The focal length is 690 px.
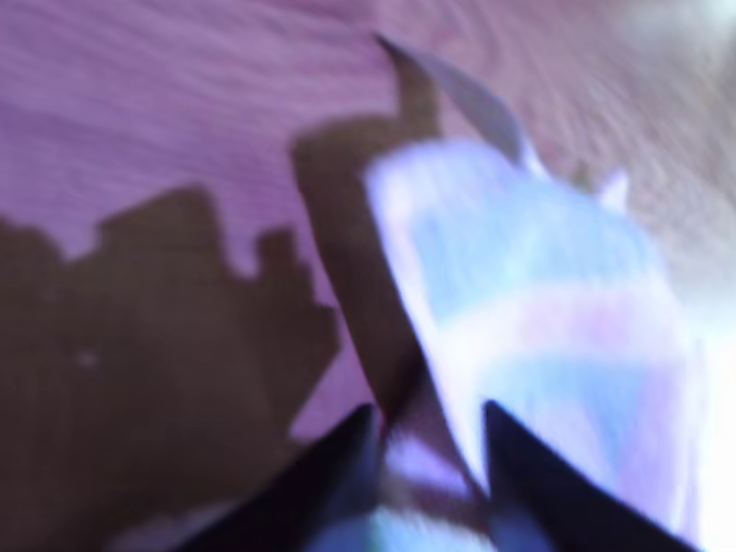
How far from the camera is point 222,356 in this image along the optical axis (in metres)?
0.137

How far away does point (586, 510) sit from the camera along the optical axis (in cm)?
8.8

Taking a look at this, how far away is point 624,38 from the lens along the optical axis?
301 mm

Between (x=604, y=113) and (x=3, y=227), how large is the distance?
0.246m

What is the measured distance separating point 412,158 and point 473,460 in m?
0.086

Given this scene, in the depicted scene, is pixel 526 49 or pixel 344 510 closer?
pixel 344 510

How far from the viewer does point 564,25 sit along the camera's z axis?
254 millimetres

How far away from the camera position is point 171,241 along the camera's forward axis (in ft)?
0.417

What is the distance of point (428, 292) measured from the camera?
0.575 ft

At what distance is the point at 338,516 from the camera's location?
0.325ft

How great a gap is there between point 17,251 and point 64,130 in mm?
21

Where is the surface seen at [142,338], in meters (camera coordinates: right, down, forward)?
(-0.040, 0.011, 0.123)

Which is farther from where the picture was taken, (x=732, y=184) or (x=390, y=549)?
(x=732, y=184)

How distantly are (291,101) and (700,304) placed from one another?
0.358 meters

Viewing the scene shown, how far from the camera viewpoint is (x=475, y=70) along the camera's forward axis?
0.206 meters

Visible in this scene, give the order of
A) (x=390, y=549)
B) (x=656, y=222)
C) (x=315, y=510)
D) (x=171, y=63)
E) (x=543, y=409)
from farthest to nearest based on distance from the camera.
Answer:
(x=656, y=222) → (x=543, y=409) → (x=390, y=549) → (x=171, y=63) → (x=315, y=510)

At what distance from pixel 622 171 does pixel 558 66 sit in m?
0.078

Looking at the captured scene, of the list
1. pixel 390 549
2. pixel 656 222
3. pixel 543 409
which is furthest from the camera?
pixel 656 222

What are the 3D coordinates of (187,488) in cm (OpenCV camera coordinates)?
(-3.4, 4.0, 13.2)

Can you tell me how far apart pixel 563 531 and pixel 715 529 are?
46.5 centimetres

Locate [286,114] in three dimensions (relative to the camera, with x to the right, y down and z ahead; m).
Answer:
(-0.017, -0.034, 0.148)

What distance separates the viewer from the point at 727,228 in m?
0.470
